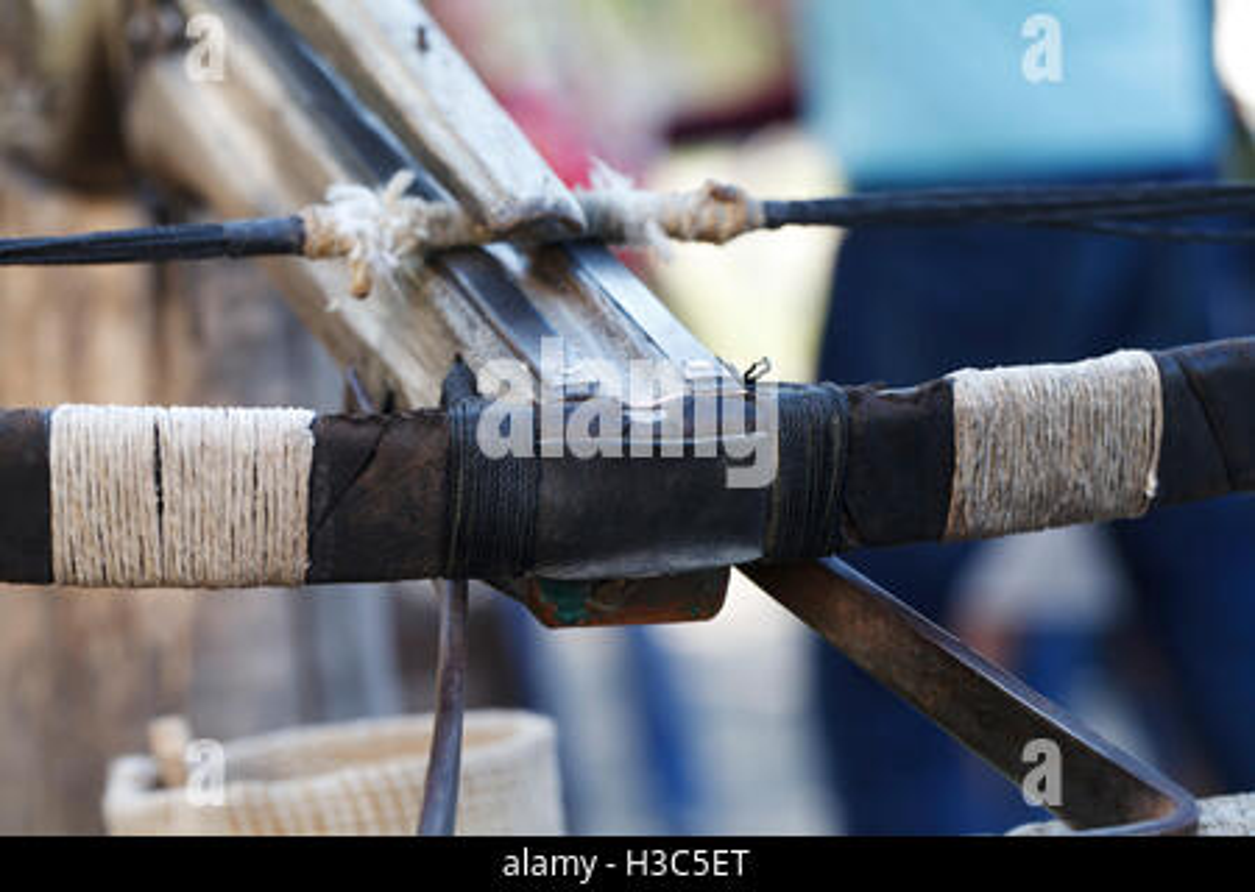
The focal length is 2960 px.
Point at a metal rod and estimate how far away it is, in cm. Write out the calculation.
Location: (980, 698)
Endpoints: (757, 564), (1192, 832)
Apparent span = sqrt((1192 - 757)^2 + (832 - 564)^2) = 511 px
Physical span ≈ 14.8 cm
Depth = focal length * physical span / apparent span = 2960 * 14.8 / 511 = 85.7 cm
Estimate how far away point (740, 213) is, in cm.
94.0
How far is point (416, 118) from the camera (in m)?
0.946
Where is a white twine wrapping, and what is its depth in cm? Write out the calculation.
Location: (179, 497)
Endpoints: (51, 497), (308, 497)
Apparent span = 308 - 51 = 257 px
Physical span ≈ 6.8 cm
Depth = focal length * physical span / apparent span = 2960 * 6.8 / 257 = 78.3 cm
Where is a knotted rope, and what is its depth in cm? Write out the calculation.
Location: (453, 227)
Endpoints: (308, 232), (759, 210)
Apparent span = sqrt((759 - 308)^2 + (232 - 210)^2) = 452 px
Physical span ≈ 14.1 cm
Depth = focal length * physical span / apparent span = 2960 * 14.1 / 452 = 92.3 cm
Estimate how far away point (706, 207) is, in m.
0.943
